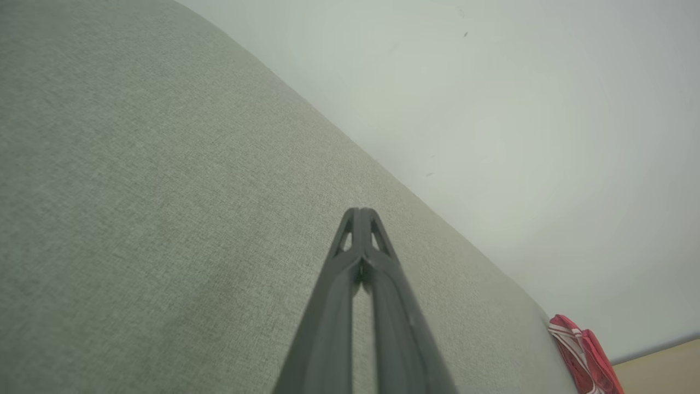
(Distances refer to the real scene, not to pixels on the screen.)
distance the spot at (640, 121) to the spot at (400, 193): 564 mm
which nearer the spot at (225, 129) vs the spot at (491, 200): the spot at (225, 129)
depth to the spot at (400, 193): 461 mm
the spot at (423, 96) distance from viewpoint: 561 mm
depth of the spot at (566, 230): 706 mm
